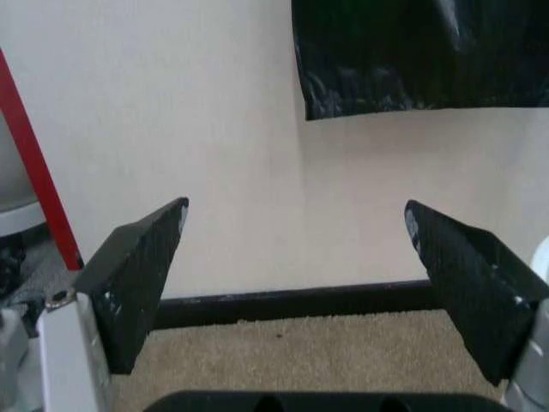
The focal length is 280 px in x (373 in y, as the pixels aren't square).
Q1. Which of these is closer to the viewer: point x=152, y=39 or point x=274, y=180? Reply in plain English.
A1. Between point x=152, y=39 and point x=274, y=180, the one more in the foreground is point x=152, y=39.

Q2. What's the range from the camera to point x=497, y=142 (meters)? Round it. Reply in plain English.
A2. The picture puts point x=497, y=142 at a depth of 0.41 m.

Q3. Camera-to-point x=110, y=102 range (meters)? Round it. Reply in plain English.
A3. The z-distance from the camera to point x=110, y=102 is 0.38 m.

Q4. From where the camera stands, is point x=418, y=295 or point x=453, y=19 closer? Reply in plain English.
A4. Of point x=418, y=295 and point x=453, y=19, the one in front from the camera's view is point x=453, y=19.

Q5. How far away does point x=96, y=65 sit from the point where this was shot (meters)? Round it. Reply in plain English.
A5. From the lens, point x=96, y=65 is about 0.36 m away.

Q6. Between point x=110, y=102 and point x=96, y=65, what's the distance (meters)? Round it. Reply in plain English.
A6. The distance of point x=110, y=102 from point x=96, y=65 is about 0.04 m.

